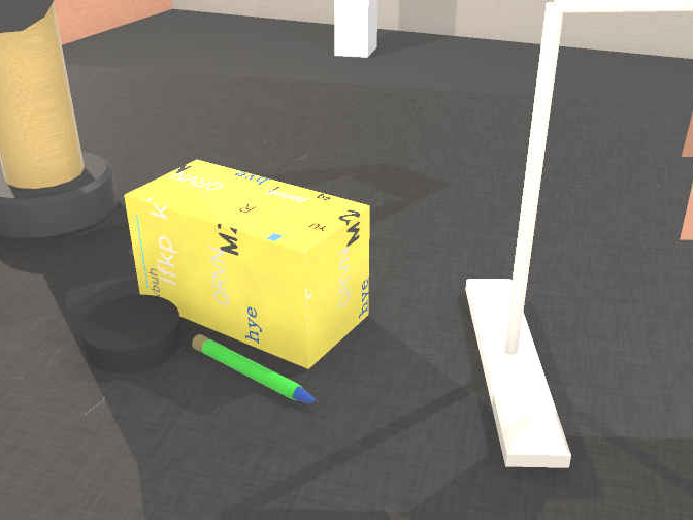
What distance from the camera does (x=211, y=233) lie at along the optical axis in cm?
43.5

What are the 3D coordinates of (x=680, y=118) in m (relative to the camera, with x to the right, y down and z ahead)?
(0.342, -0.145, 0.801)

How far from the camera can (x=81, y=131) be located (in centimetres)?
78.4

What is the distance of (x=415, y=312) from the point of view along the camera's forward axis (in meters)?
0.49

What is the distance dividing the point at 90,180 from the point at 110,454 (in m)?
0.28

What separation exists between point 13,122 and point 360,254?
0.940 feet

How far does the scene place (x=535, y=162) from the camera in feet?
1.23

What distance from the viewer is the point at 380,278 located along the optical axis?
1.733 ft

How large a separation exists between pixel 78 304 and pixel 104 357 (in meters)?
0.08

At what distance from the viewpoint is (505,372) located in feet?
1.37

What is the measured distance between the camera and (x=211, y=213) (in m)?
0.44

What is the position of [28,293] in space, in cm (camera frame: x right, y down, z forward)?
(-21.7, 2.3, 51.1)

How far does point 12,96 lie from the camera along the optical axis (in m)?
0.54

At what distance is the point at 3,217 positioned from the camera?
0.57 metres

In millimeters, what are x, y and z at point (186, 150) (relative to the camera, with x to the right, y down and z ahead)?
(-156, -107, 737)

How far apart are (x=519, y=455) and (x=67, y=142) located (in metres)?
0.41
